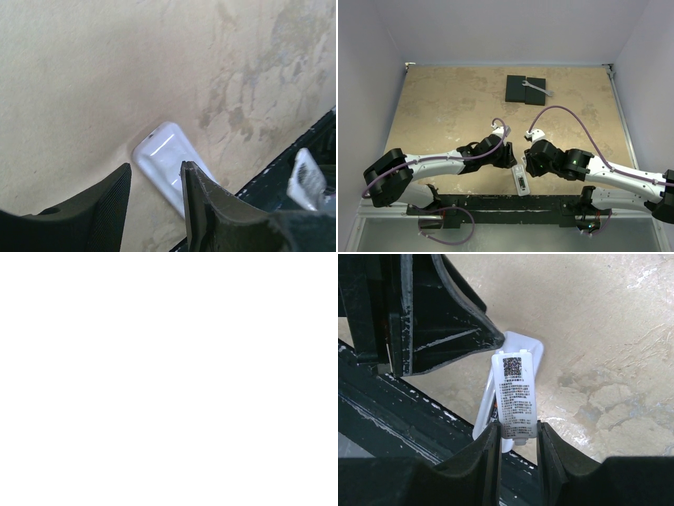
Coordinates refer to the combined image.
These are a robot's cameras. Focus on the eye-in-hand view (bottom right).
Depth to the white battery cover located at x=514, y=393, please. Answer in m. Roughly 0.136 metres
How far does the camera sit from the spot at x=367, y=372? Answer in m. Roughly 0.304 metres
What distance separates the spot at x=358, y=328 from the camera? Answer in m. Roughly 0.118 metres
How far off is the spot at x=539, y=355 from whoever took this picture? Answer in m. Roughly 0.240 metres
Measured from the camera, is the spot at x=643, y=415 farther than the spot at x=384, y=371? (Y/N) Y
